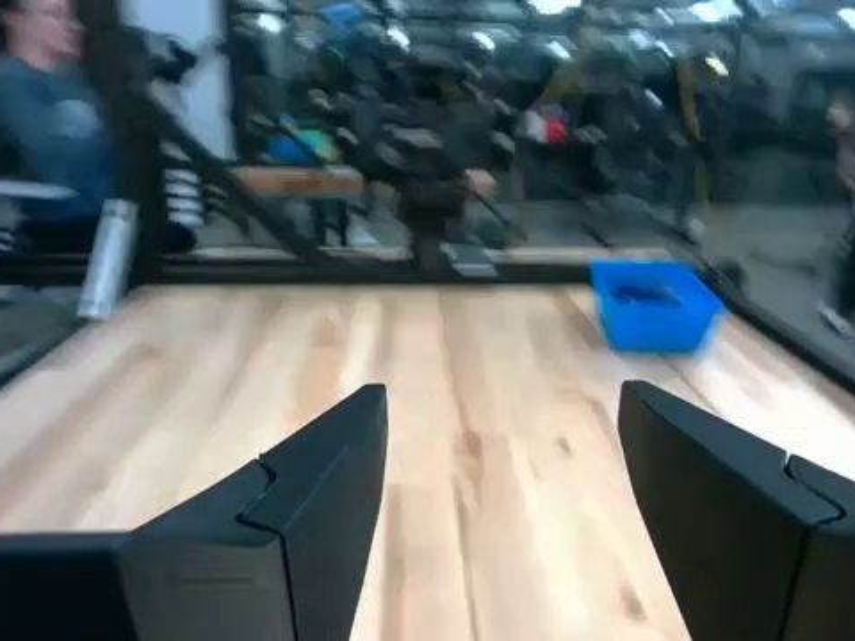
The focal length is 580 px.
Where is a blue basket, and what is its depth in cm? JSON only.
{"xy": [649, 326], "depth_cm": 58.2}
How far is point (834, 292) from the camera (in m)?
3.331
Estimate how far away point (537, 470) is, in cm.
40.1
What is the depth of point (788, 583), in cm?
6.1
